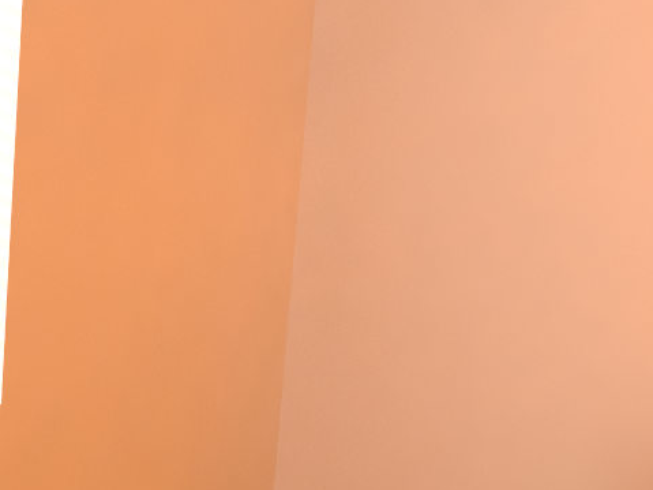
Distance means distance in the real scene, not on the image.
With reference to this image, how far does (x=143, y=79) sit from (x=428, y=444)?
122 cm

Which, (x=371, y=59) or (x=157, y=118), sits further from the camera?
(x=371, y=59)

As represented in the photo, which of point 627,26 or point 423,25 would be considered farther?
point 423,25

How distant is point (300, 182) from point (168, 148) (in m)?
0.63

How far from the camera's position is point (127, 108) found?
2.66 m

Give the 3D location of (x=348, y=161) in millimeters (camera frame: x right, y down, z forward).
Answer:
(55, -221, 3289)

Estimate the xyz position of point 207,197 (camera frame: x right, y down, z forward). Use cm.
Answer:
(-29, -12, 297)

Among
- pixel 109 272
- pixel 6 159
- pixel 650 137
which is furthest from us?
pixel 650 137

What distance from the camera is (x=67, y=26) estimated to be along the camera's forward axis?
8.07 feet

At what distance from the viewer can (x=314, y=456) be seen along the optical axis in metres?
3.34

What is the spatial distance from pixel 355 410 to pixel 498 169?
29.3 inches

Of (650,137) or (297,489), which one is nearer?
(650,137)

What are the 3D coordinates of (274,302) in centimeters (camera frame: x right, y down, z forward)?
(-14, 16, 331)

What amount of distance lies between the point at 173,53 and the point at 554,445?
1.32m

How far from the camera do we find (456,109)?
3.14 m

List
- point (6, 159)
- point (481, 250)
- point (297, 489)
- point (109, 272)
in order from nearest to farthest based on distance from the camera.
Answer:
1. point (6, 159)
2. point (109, 272)
3. point (481, 250)
4. point (297, 489)

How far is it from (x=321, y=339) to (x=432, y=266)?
15.1 inches

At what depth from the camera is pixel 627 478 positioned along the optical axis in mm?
2943

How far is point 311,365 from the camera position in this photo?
335 cm

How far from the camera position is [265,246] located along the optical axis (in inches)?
127

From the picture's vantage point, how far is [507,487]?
3.08 meters

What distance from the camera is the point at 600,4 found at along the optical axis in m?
2.97

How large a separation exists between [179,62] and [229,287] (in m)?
0.61
